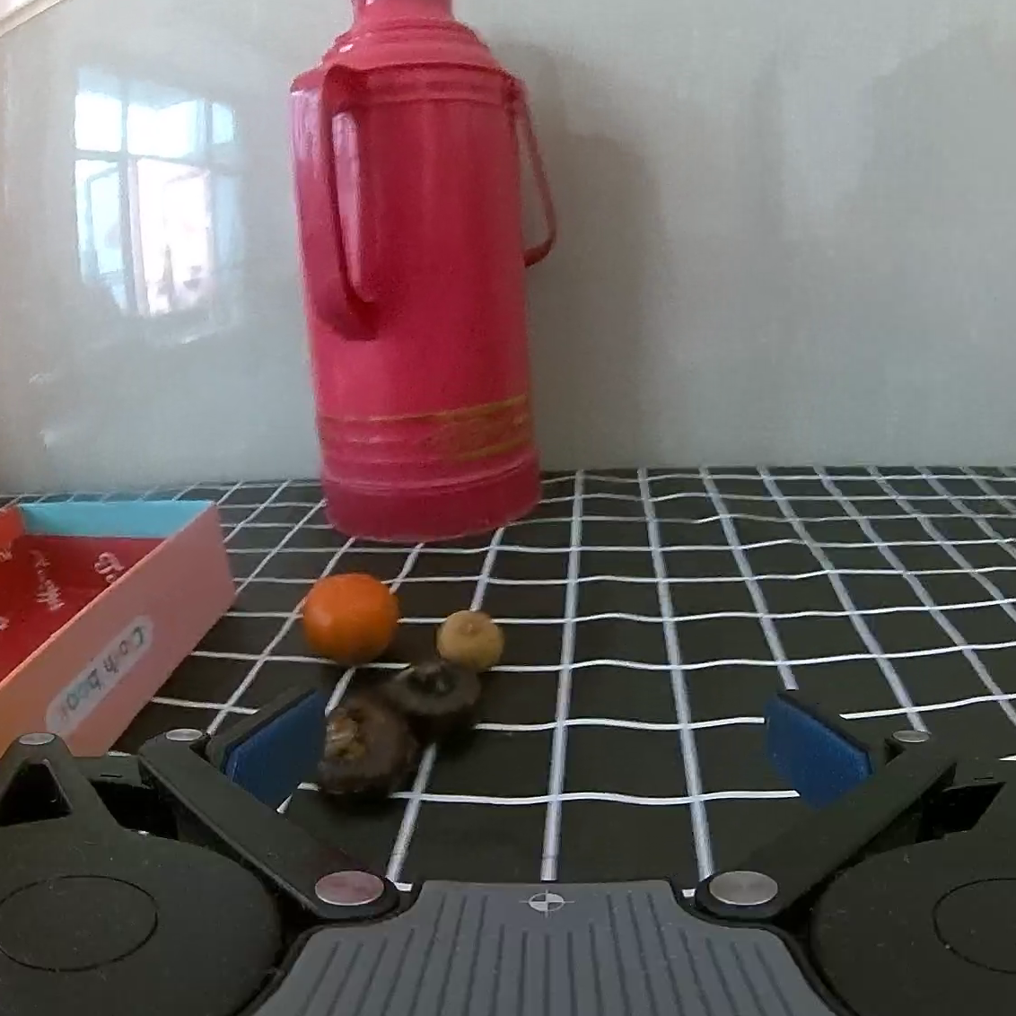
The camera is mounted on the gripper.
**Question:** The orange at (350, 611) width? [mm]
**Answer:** 42 millimetres

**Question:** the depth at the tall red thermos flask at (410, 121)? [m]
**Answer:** 0.315 metres

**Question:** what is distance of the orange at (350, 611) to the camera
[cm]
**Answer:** 27.3 centimetres

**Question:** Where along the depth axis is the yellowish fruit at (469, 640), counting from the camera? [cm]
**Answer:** 27.0 centimetres

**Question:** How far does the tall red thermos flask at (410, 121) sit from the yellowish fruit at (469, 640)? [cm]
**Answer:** 27.6 centimetres

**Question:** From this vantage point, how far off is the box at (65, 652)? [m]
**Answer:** 0.201 metres

